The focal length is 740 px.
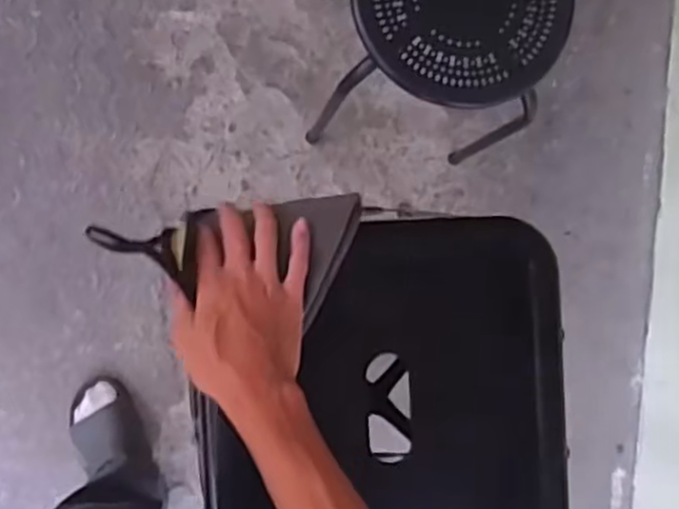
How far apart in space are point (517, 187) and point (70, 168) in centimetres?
80.9

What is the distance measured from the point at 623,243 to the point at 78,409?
3.437 ft

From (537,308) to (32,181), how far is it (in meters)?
0.97

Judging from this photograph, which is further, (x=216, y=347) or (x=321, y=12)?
(x=321, y=12)

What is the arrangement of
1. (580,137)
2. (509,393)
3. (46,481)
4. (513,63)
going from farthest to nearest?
(580,137) > (46,481) > (513,63) > (509,393)

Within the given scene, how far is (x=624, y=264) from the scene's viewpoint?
1439 mm

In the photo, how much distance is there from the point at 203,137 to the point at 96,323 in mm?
377

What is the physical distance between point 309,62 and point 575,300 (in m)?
0.67

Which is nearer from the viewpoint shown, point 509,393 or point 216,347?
point 216,347

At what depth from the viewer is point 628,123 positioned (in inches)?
56.00

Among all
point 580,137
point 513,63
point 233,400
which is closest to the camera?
point 233,400

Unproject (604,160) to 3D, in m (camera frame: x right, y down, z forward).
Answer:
(0.497, -0.178, 1.424)

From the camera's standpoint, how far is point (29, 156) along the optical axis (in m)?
1.27

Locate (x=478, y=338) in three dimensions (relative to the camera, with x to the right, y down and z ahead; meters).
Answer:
(0.117, 0.071, 0.634)

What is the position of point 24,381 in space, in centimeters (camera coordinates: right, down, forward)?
(-54.9, 22.1, 125.8)

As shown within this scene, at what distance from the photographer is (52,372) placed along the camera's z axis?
1.26 metres

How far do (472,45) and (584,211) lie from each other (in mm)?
589

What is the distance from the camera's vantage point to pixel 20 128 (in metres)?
1.26

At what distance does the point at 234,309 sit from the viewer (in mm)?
540

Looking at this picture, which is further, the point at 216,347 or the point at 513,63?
the point at 513,63

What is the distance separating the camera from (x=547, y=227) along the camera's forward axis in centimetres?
140.4

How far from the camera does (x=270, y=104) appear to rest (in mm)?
1331

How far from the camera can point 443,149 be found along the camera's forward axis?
137.8 cm
